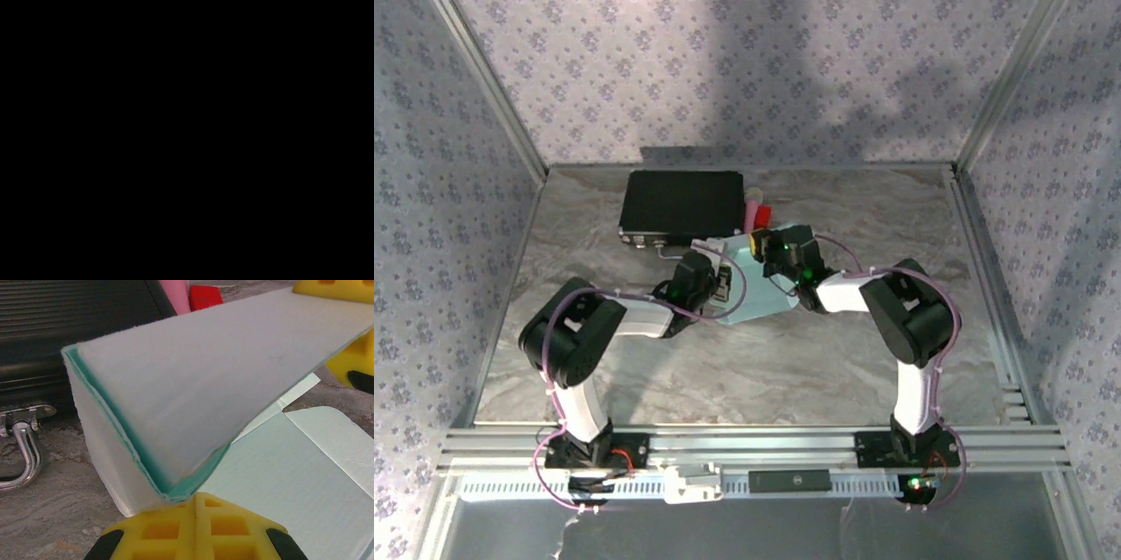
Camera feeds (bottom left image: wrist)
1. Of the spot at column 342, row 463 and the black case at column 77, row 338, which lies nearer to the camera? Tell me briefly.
I'd say the black case at column 77, row 338.
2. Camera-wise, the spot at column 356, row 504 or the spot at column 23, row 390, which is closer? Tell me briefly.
The spot at column 23, row 390, it seems.
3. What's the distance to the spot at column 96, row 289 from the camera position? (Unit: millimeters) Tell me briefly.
142 mm, roughly.
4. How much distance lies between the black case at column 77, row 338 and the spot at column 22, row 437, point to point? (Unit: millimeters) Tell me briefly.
Close to 62 mm.
